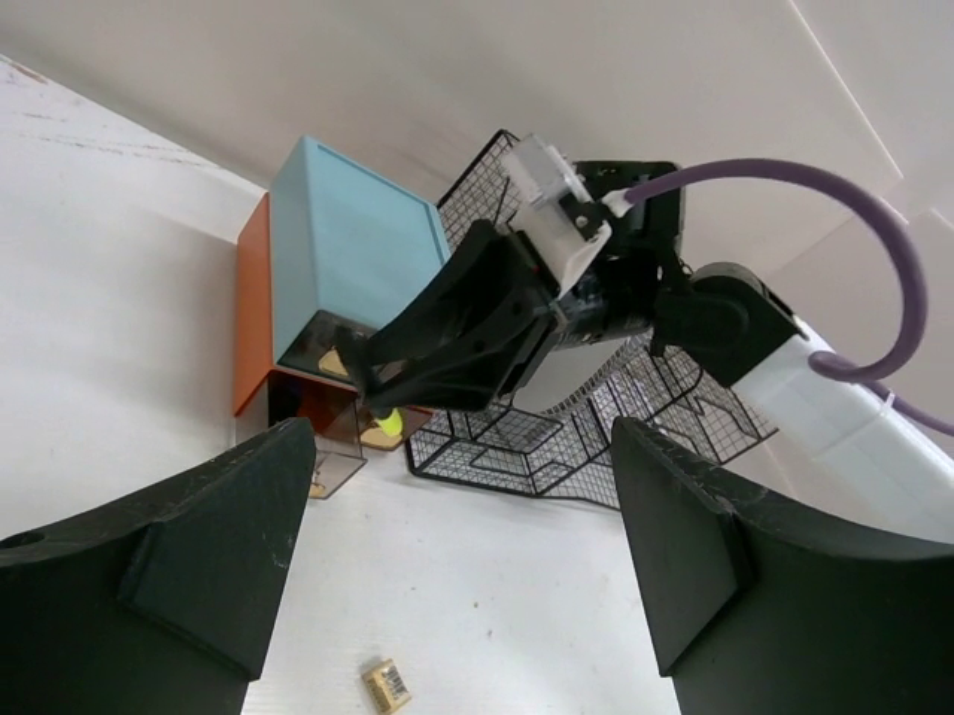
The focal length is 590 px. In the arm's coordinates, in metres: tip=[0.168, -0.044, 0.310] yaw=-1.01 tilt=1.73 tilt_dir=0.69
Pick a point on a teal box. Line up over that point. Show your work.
Teal box: at (359, 245)
Going straight down, the gripper lands: below the image
Offset right in the image ≈ 0.005 m
Offset up in the image ≈ 0.342 m
Image right, in the arm's axes = (cos(yaw), sin(yaw)) = (cos(-1.01), sin(-1.01)) = (0.532, -0.847)
Image up, in the arm's axes = (-sin(yaw), cos(yaw)) = (0.847, 0.532)
Move = offset right · image right + offset up · image up = 0.005 · (0.532, -0.847) + 0.342 · (0.847, 0.532) = (0.292, 0.178) m
Target = tip + move = (0.168, -0.044) + (0.292, 0.178) = (0.460, 0.134) m
Distance to move = √(0.292² + 0.178²) = 0.342 m
Lined up already (within 0.02 m)? 0.342 ≥ 0.02, so no
